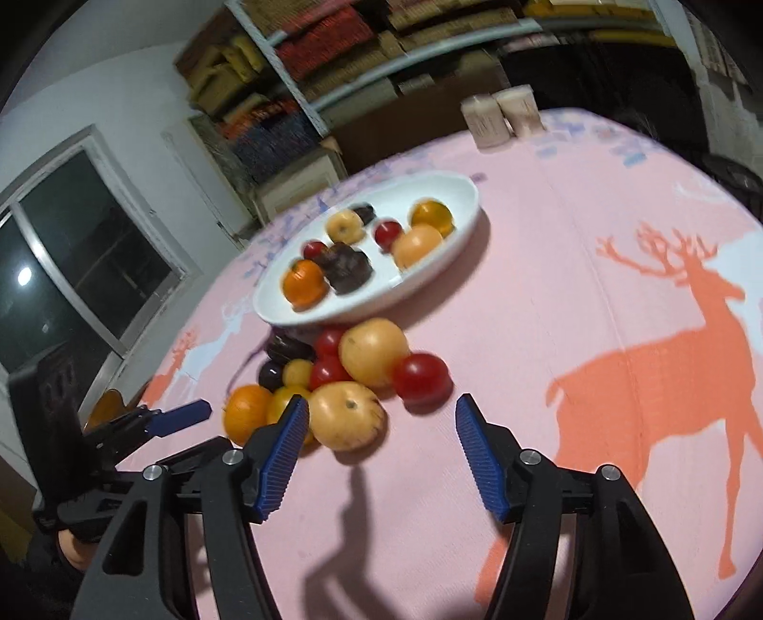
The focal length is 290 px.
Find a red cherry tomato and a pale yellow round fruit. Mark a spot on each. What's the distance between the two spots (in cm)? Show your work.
Red cherry tomato: pixel (422, 379), depth: about 14.4 cm
Pale yellow round fruit: pixel (375, 345), depth: about 16.2 cm
Offset across the image: about 2.9 cm
Depth offset = 16.2 - 14.4 = 1.8 cm
Straight-line distance = sqrt(offset across the image^2 + depth offset^2) = sqrt(2.9^2 + 1.8^2) = 3.4 cm
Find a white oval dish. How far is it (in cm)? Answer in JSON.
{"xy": [393, 199], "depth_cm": 35.7}
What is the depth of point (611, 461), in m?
0.09
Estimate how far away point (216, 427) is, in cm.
23.6
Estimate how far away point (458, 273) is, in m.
0.22
